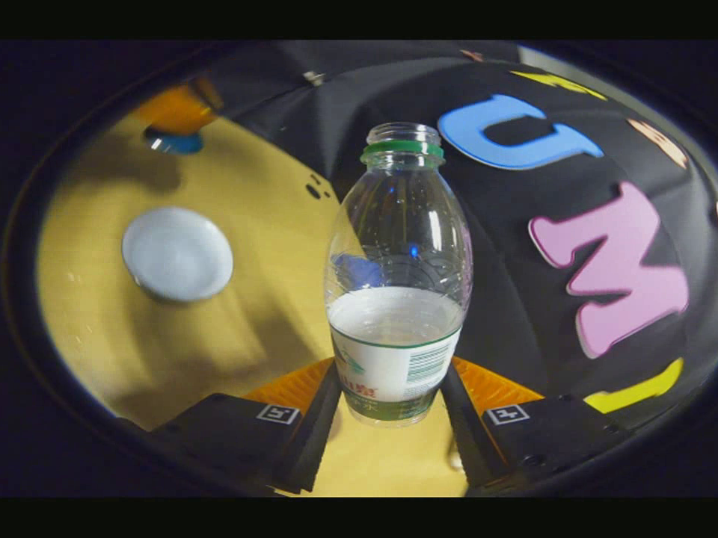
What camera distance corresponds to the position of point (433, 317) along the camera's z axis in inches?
3.48

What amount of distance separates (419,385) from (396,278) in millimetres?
61

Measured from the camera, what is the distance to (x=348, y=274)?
9.3cm

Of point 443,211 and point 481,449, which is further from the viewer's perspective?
point 443,211

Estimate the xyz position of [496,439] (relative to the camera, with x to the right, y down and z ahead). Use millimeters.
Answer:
(43, 61, 50)

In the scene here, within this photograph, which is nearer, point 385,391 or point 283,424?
point 283,424

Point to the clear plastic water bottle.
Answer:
[397, 276]

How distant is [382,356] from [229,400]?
2.76 inches

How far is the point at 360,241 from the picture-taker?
90 mm

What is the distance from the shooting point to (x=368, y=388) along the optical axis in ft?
0.34

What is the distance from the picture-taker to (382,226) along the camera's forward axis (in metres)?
0.09

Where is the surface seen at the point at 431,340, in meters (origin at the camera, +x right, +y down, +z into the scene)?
(0.029, 0.032, 0.090)

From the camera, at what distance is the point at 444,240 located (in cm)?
8.6

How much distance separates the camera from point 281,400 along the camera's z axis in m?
0.09

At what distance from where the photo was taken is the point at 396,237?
0.09 metres

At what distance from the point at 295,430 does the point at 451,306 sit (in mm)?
79

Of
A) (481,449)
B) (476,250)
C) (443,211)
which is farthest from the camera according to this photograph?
(476,250)

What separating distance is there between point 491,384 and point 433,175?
4.43 inches
